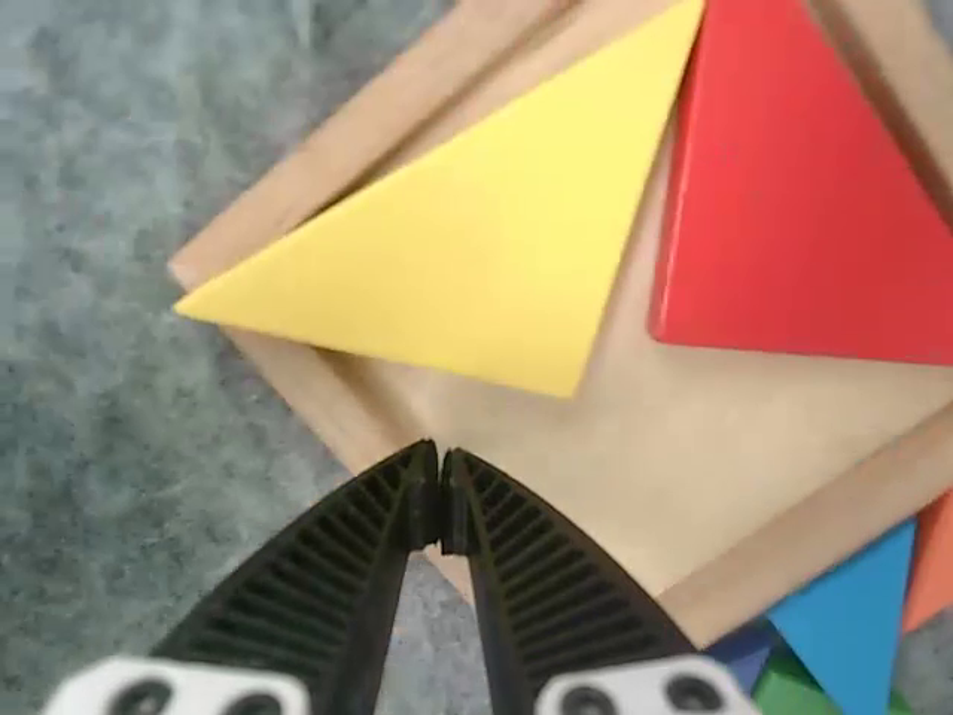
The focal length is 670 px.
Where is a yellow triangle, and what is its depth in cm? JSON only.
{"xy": [463, 253], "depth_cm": 11.8}
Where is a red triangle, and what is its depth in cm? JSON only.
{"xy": [789, 209], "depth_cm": 12.0}
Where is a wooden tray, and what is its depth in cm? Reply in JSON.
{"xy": [306, 380], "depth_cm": 12.5}
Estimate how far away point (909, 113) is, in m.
0.115
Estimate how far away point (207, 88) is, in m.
0.121
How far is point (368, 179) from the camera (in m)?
0.122
